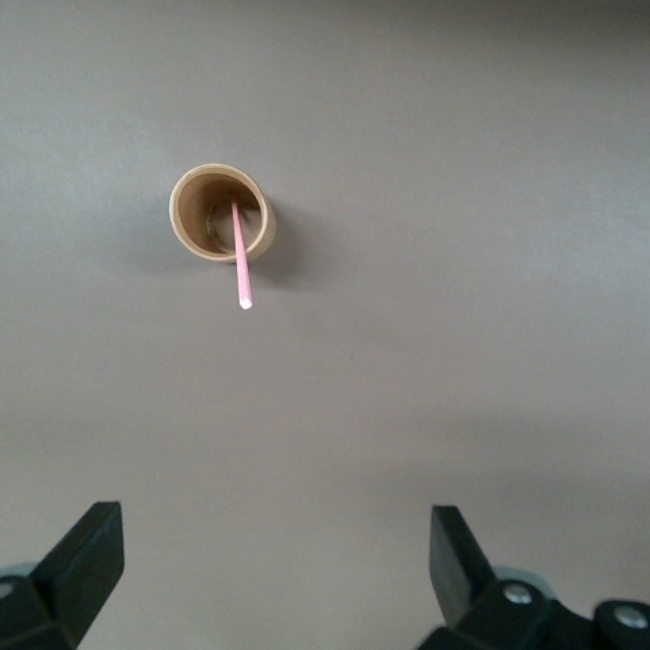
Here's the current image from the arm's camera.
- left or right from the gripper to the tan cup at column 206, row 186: left
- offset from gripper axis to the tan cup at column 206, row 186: 9cm left / 15cm up
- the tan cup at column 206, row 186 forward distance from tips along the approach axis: 33cm
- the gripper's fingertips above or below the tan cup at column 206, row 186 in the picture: below
